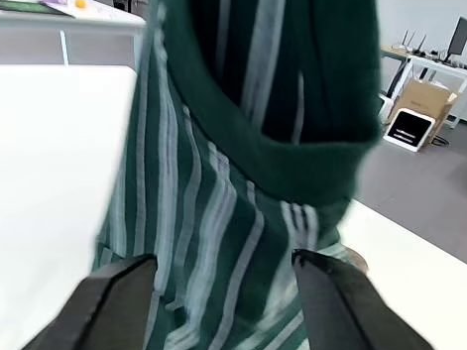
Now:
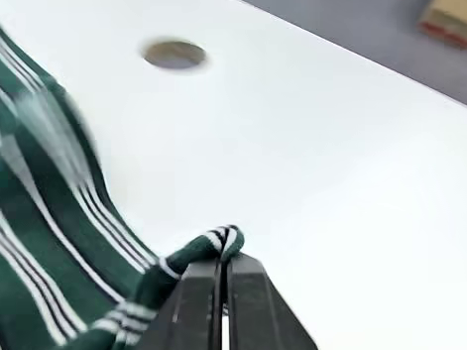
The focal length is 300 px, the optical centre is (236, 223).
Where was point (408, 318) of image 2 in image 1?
out of view
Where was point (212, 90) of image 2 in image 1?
hidden
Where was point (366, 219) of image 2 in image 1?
out of view
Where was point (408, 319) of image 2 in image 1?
out of view
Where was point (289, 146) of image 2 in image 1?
hidden
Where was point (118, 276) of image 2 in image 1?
out of view
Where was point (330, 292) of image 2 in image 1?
out of view
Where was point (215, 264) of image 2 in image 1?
on the gripper
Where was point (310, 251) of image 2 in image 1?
out of view
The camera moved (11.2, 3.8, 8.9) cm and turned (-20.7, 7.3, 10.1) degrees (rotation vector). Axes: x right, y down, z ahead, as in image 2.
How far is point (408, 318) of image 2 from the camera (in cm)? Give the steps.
Same point in image 1: out of view, so can't triangulate
Depth by eye ≈ 18.4 cm
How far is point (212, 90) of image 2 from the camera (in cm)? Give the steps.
Same point in image 1: hidden, so can't triangulate
Depth by eye ≈ 26.7 cm
